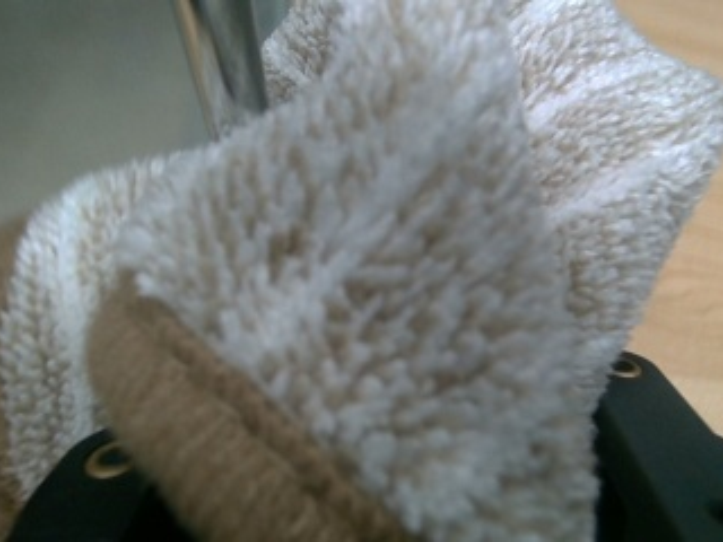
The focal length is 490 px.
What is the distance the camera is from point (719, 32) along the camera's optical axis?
0.271 meters

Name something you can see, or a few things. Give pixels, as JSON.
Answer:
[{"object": "towel", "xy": [367, 258]}]

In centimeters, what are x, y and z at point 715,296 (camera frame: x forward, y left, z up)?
(16.0, -12.1, -0.9)

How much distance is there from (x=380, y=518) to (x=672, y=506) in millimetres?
32

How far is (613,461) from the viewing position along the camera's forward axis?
6.1 centimetres

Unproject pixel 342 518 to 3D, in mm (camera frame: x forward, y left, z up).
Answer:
(59, 2, -29)

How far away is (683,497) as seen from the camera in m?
0.051

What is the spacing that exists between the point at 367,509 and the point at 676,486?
3.5 cm

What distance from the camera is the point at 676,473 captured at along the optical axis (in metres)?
0.054

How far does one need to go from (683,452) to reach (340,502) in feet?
0.139

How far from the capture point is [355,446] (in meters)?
0.061

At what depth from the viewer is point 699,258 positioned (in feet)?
0.557

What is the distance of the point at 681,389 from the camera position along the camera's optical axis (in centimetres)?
14.0

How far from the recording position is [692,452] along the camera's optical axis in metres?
0.057
